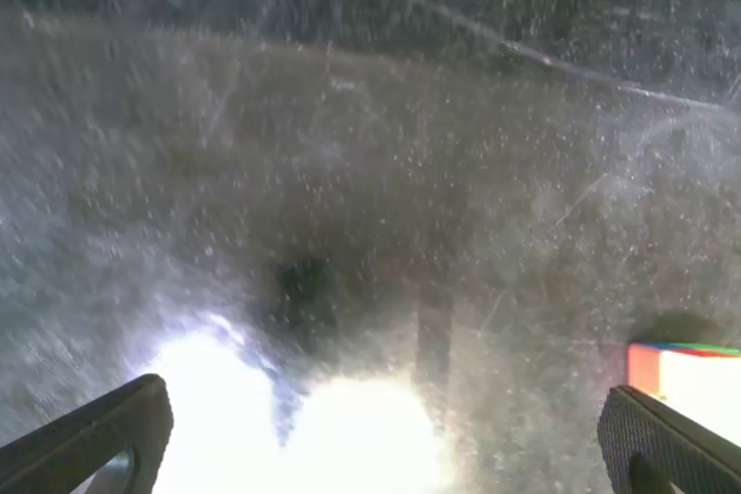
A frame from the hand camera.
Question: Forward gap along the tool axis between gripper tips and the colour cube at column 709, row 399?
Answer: 8.1 centimeters

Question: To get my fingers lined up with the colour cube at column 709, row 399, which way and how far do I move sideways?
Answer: Right: 15.0 centimeters

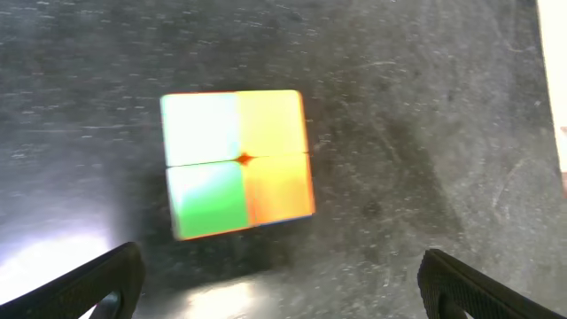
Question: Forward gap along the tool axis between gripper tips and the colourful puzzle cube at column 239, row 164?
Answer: 1.7 centimeters

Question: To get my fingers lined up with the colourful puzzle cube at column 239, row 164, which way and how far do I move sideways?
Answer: Left: 1.6 centimeters

